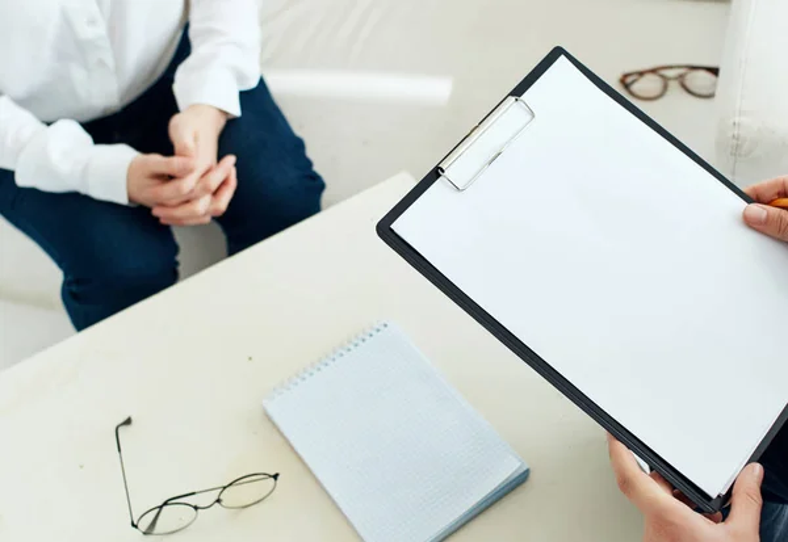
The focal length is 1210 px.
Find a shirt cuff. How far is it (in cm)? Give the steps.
Pixel: (209, 91)
Edge pixels: (172, 88), (237, 93)
Size in the image = √((237 - 172)² + (93 - 88)²) = 65 px
True size ≈ 7.9 cm
Distance from the camera = focal length × true size / size in the image = 1210 × 7.9 / 65 = 147.1 cm
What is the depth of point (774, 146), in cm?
138.1
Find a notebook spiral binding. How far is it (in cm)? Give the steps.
Pixel: (326, 361)
Edge pixels: (269, 398), (388, 323)
Size in the image = √((388 - 269)² + (398 - 323)²) = 141 px
True size ≈ 14.7 cm
Distance from the camera = focal length × true size / size in the image = 1210 × 14.7 / 141 = 126.1 cm
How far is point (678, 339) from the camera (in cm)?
107.7
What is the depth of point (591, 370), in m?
1.071
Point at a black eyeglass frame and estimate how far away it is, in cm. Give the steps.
Pixel: (187, 495)
Edge pixels: (124, 487), (268, 496)
Size in the image = √((268 - 124)² + (496 - 487)²) = 144 px
True size ≈ 14.5 cm
Distance from the camera = focal length × true size / size in the image = 1210 × 14.5 / 144 = 121.8 cm
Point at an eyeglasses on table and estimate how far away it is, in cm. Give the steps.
Pixel: (189, 511)
Edge pixels: (128, 504), (272, 492)
Size in the image = √((272 - 128)² + (504 - 492)²) = 144 px
True size ≈ 14.5 cm
Distance from the camera = focal length × true size / size in the image = 1210 × 14.5 / 144 = 121.8 cm
